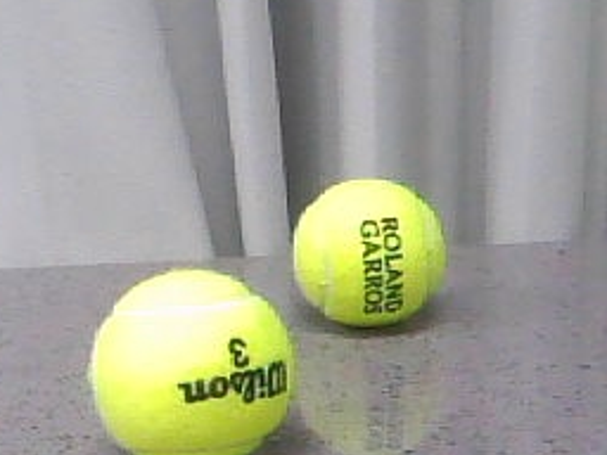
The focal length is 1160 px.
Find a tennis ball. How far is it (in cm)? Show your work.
Pixel: (190, 368)
Opposite edges: (88, 372), (292, 372)
Apparent size = 292 - 88 = 204 px
Actual size ~ 6.8 cm
Distance = focal length * actual size / apparent size = 1160 * 6.8 / 204 = 38.7 cm
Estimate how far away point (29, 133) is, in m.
0.653
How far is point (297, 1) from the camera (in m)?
0.643
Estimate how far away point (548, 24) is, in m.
0.627
